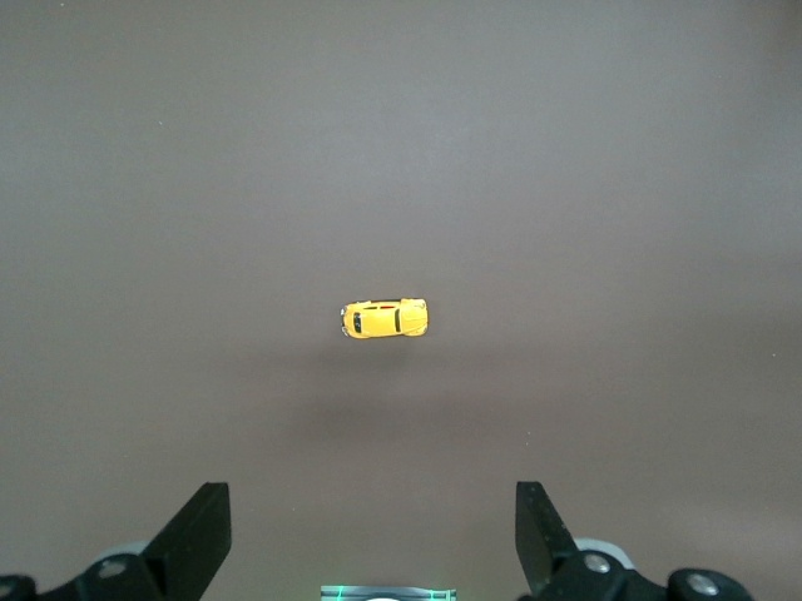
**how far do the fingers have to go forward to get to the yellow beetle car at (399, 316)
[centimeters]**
43.9

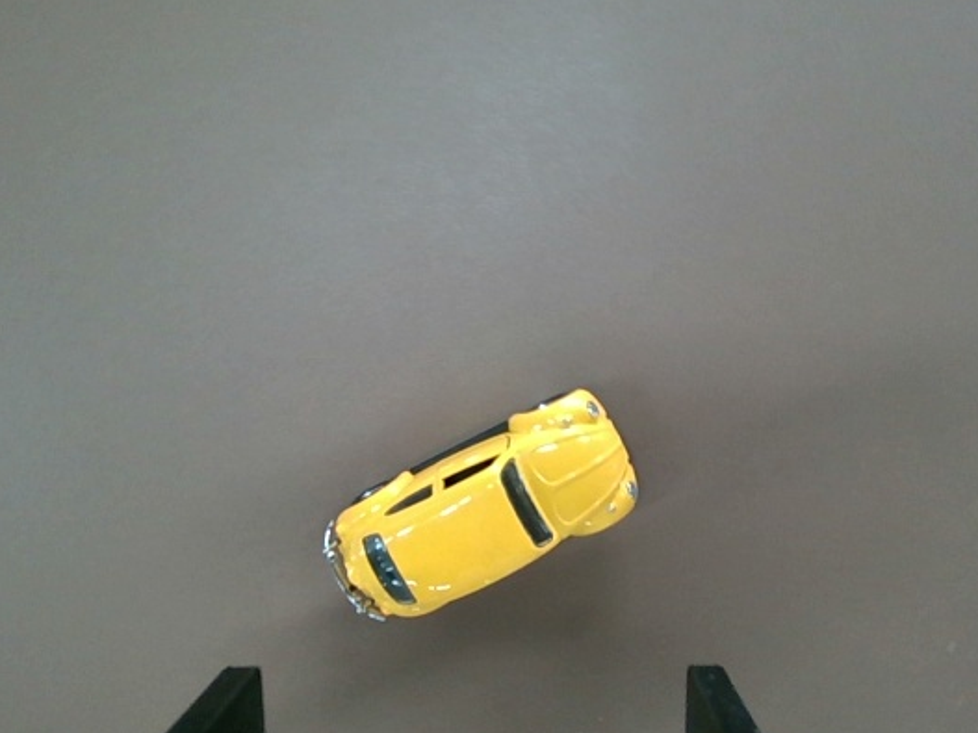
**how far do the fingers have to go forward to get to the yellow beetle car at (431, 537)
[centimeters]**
6.4

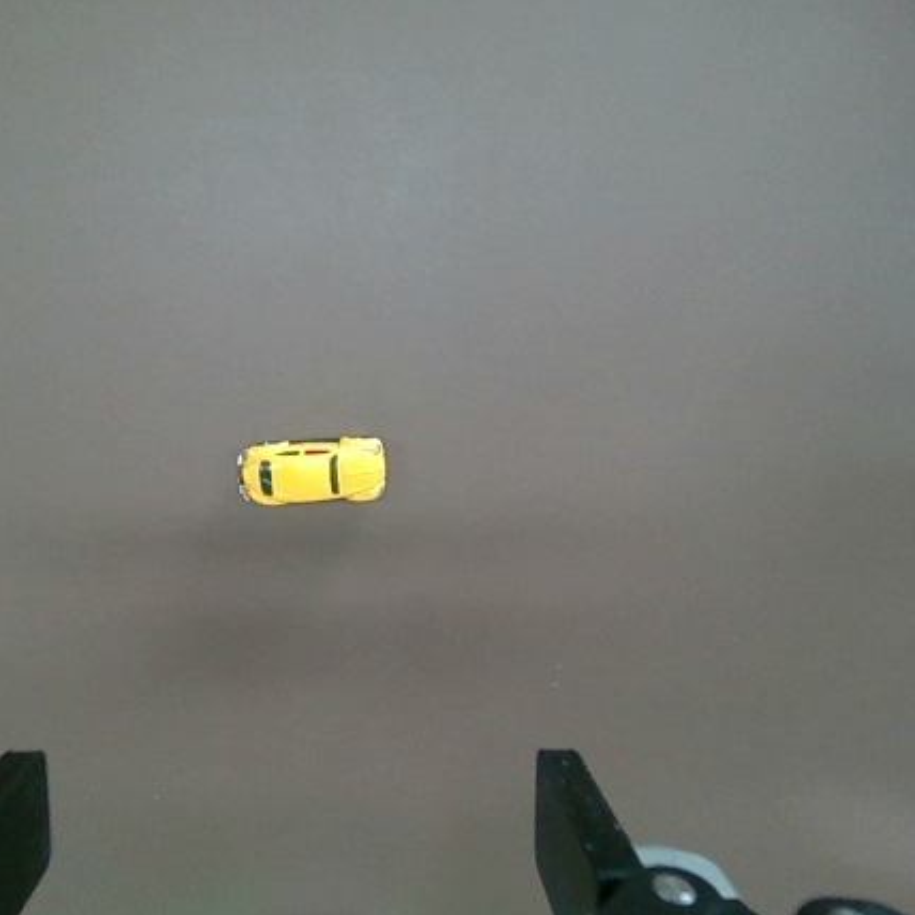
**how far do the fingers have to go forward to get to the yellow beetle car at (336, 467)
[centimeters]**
43.9

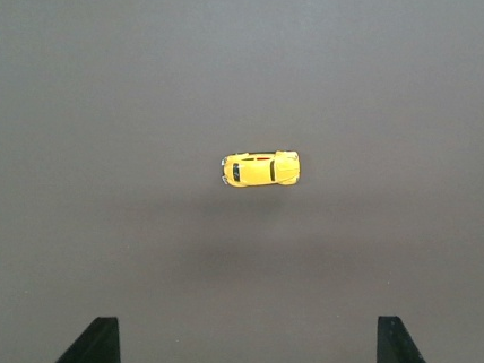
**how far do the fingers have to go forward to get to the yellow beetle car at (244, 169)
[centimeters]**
43.4

